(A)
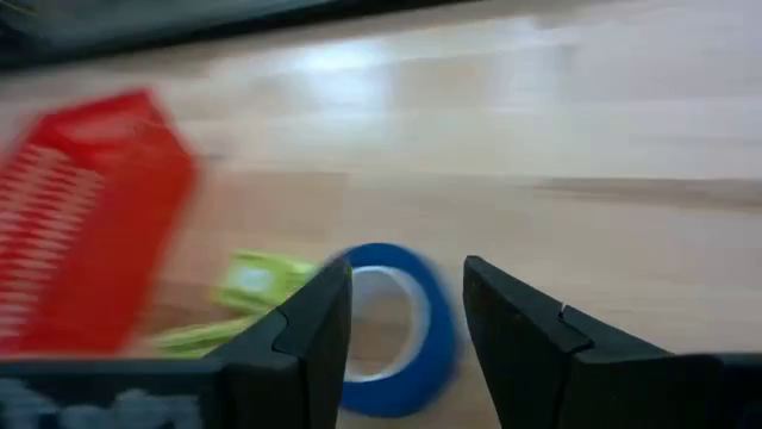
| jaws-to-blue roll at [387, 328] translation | Left by 0.007 m, down by 0.046 m, forward by 0.038 m |
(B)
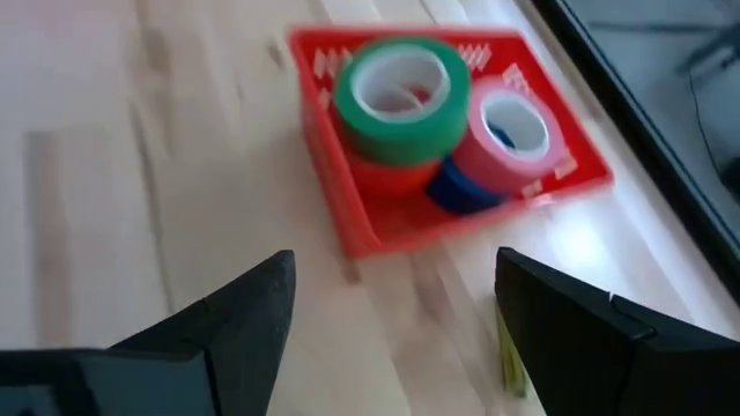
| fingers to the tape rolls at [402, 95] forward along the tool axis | 0.097 m |
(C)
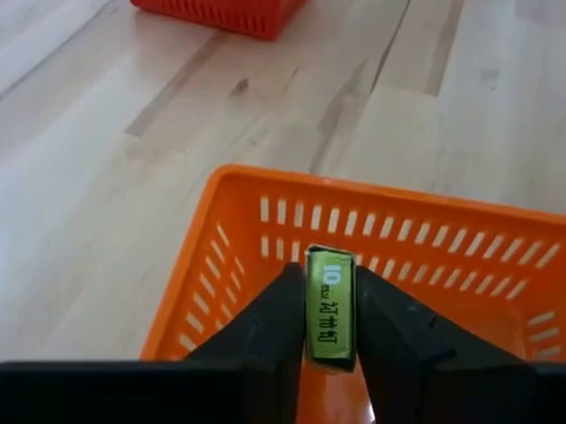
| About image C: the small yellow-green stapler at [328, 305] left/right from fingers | Left by 0.002 m |
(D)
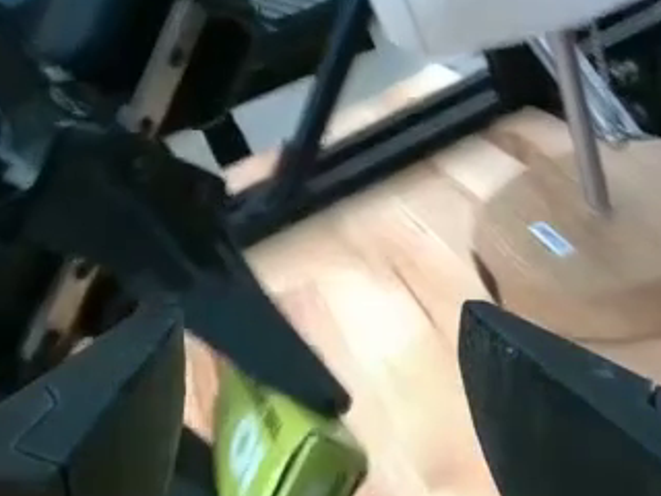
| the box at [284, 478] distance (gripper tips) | 0.029 m |
